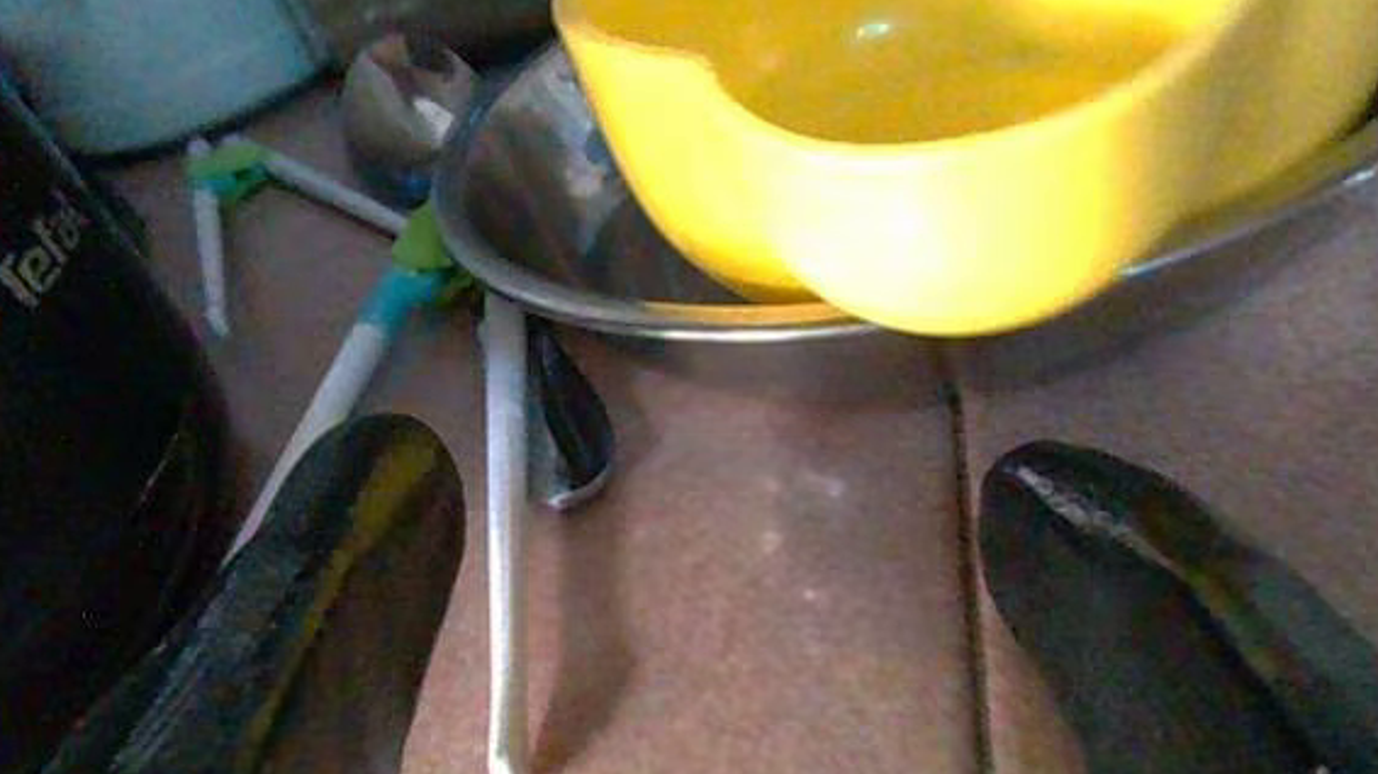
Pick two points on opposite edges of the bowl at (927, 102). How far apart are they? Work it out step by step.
Actual size ≈ 8.9 cm
Edge pixels: (595, 102), (1362, 102)
Size in pixels = 1362 − 595 = 767 px
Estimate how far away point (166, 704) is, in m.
0.061
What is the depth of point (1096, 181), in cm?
8.4
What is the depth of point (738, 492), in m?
0.144
